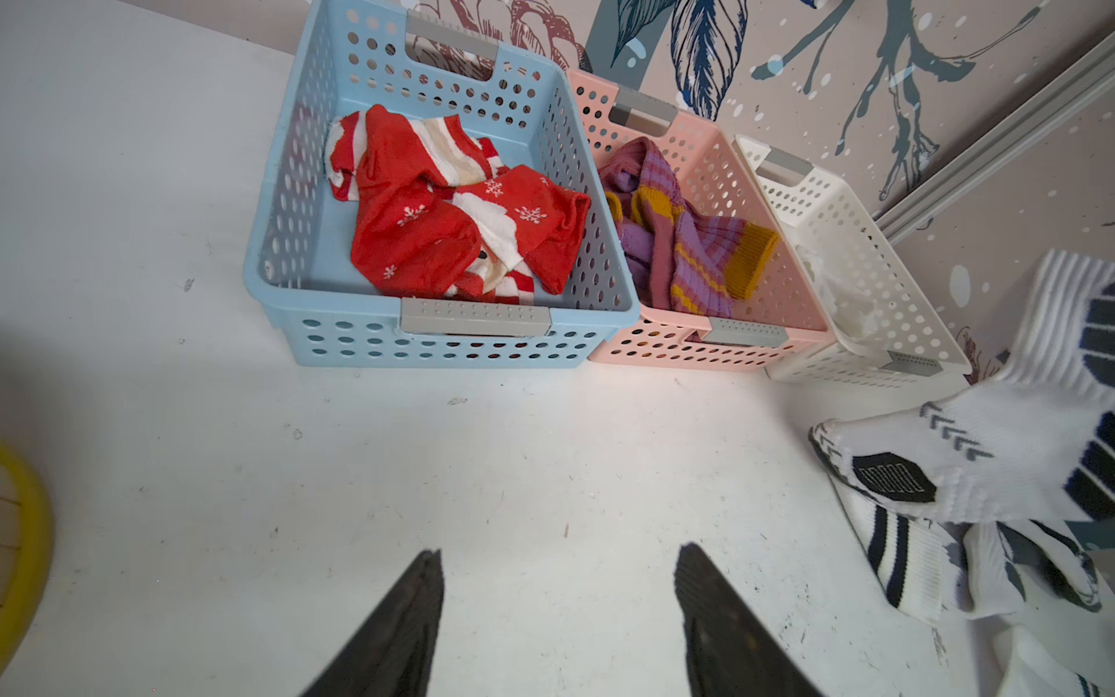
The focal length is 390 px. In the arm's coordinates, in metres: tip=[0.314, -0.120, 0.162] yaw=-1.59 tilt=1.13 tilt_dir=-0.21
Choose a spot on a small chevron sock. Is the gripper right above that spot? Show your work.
Small chevron sock: at (1008, 451)
Going straight down, the gripper lands at: (447, 605)
Gap right in the image ≈ 0.319 m
Gap up in the image ≈ 0.076 m
Image right, in the arm's axes = (cos(yaw), sin(yaw)) = (cos(-1.59), sin(-1.59)) = (-0.019, -1.000)
Image up, in the arm's axes = (-sin(yaw), cos(yaw)) = (1.000, -0.019)
Move = gap right × image right + gap up × image up = 0.319 × (-0.019, -1.000) + 0.076 × (1.000, -0.019) = (0.070, -0.320) m
Goal = tip + move = (0.314, -0.120) + (0.070, -0.320) = (0.384, -0.440) m
Distance to move = √(0.070² + (-0.320)²) = 0.328 m
Lined up (within 0.02 m)? 0.328 ≥ 0.02, so no
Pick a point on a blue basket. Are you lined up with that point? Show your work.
Blue basket: at (470, 330)
Going straight down, the gripper lands at: (447, 605)
Gap right in the image ≈ -0.019 m, after correcting for the viewing angle (in raw pixels, the point is right of the landing spot)
Gap up in the image ≈ 0.112 m
Image right, in the arm's axes = (cos(yaw), sin(yaw)) = (cos(-1.59), sin(-1.59)) = (-0.019, -1.000)
Image up, in the arm's axes = (-sin(yaw), cos(yaw)) = (1.000, -0.019)
Move = gap right × image right + gap up × image up = -0.019 × (-0.019, -1.000) + 0.112 × (1.000, -0.019) = (0.112, 0.017) m
Goal = tip + move = (0.314, -0.120) + (0.112, 0.017) = (0.426, -0.103) m
Distance to move = √(0.112² + 0.017²) = 0.113 m
Lined up (within 0.02 m)? 0.113 ≥ 0.02, so no
